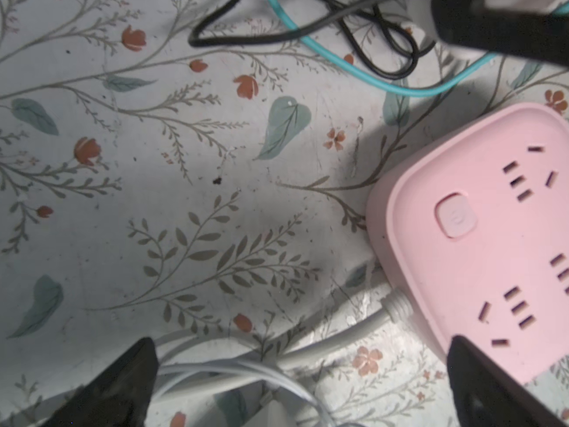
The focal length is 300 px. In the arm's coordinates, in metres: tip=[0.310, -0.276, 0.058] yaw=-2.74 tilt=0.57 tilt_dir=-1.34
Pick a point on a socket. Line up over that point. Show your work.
Socket: pixel (500, 243)
Going straight down, the gripper lands at: (287, 309)
Gap right in the image ~ 0.086 m
Gap up in the image ~ 0.030 m
Image right, in the arm's axes = (cos(yaw), sin(yaw)) = (cos(-2.74), sin(-2.74)) = (-0.920, -0.391)
Image up, in the arm's axes = (-sin(yaw), cos(yaw)) = (0.391, -0.920)
Move = gap right * image right + gap up * image up = 0.086 * (-0.920, -0.391) + 0.030 * (0.391, -0.920) = (-0.067, -0.061) m
Goal = tip + move = (0.310, -0.276) + (-0.067, -0.061) = (0.243, -0.337) m
Distance to move = sqrt((-0.067)**2 + (-0.061)**2) = 0.091 m
Lined up already (within 0.02 m)? 0.091 >= 0.02, so no
